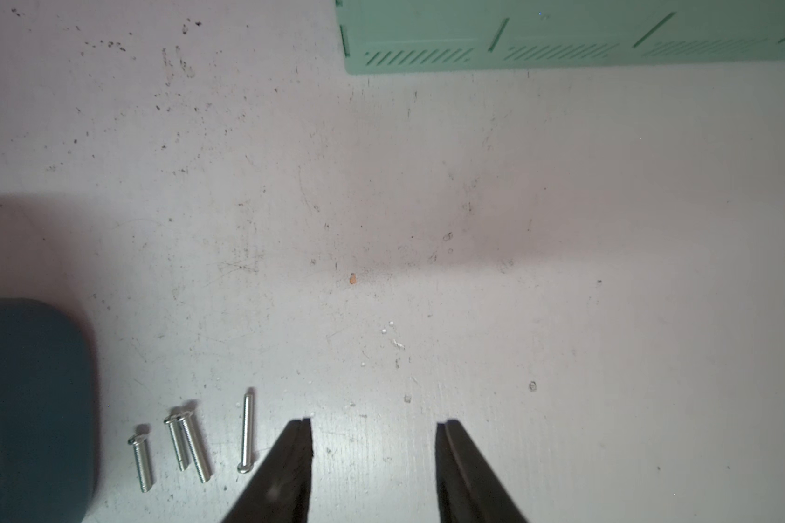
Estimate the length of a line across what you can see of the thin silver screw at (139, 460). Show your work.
Actual span ≈ 3.5 cm
Endpoints: (136, 434), (144, 492)
Apparent span = √((144 − 136)² + (492 − 434)²) = 59 px
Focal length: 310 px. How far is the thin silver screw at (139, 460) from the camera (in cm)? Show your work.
Depth = focal length × actual span / apparent span = 310 × 3.5 / 59 = 18.4 cm
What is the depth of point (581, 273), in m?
0.20
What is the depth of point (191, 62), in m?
0.20
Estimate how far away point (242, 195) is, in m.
0.20
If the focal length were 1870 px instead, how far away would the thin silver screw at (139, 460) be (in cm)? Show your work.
Depth = focal length × actual span / apparent span = 1870 × 3.5 / 59 = 110.9 cm
